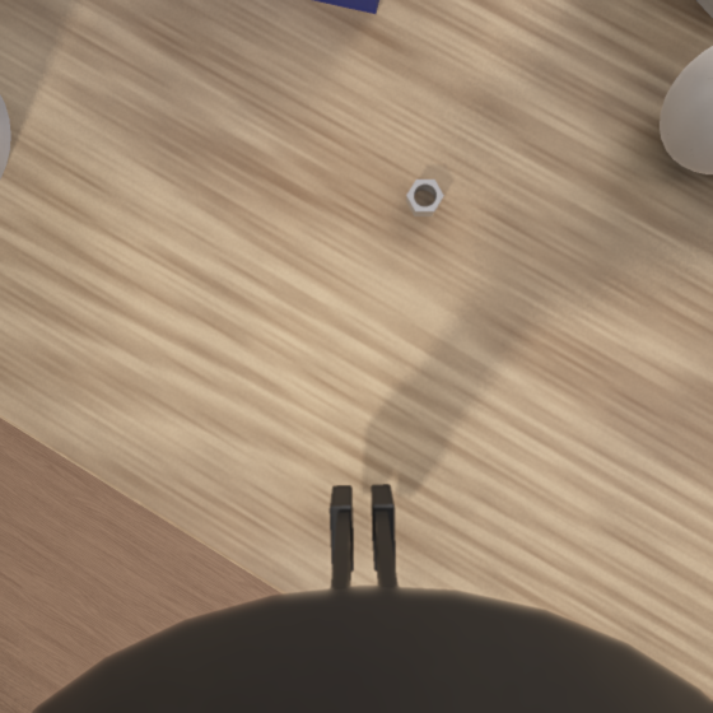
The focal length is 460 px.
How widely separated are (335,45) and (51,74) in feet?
0.31

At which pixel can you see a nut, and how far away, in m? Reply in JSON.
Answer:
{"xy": [429, 187], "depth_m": 0.139}

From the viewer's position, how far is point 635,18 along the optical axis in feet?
0.46

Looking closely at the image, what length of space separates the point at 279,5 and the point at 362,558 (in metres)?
0.18

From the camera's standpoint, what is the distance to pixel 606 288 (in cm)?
13.9

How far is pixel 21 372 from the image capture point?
14.8cm

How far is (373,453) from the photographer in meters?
0.14

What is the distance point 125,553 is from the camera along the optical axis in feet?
3.37

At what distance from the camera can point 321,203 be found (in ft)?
0.47

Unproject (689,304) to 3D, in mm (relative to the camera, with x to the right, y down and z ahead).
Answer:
(100, -16, 138)

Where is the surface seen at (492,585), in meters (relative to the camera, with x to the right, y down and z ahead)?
(0.041, 0.070, 0.140)

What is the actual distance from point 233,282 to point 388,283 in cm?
4.9

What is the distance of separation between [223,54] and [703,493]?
202 millimetres

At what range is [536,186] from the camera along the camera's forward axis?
14.1cm

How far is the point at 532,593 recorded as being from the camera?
0.14 m
